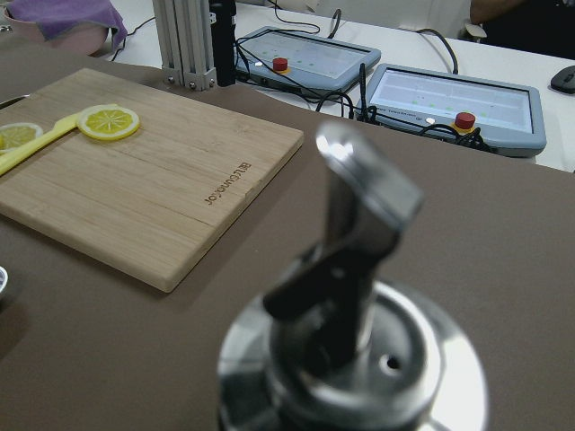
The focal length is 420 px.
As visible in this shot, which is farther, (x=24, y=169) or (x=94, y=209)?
(x=24, y=169)

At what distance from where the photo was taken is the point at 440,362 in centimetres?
18.6

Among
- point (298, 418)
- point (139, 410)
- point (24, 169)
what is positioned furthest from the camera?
point (24, 169)

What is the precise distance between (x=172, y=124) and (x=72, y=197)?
0.143m

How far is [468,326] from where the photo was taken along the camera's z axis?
0.989 feet

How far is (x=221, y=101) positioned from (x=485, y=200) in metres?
0.330

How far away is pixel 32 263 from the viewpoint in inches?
12.96

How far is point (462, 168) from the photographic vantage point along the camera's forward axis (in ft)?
1.460

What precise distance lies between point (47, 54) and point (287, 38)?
0.492 metres

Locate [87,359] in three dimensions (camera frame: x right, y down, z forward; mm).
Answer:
(-131, 95, 271)

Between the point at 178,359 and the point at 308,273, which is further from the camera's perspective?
the point at 178,359

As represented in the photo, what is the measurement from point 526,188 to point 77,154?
0.453 metres

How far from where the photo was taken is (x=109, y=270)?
0.327 metres

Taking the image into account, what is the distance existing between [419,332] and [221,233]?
20.3 centimetres

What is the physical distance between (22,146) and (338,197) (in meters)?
0.383

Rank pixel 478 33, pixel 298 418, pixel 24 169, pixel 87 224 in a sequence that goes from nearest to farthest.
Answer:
pixel 298 418
pixel 87 224
pixel 24 169
pixel 478 33

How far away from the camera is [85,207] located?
35.6 cm

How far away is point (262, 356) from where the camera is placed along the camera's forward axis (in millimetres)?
197

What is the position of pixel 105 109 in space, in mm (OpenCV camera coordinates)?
(-202, -115, 458)

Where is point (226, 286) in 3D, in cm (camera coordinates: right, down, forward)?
(-4.7, 5.6, 31.9)

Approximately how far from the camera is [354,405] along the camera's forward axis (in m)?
0.165

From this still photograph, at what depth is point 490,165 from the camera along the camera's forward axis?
0.451m

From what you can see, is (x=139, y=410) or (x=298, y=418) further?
(x=139, y=410)
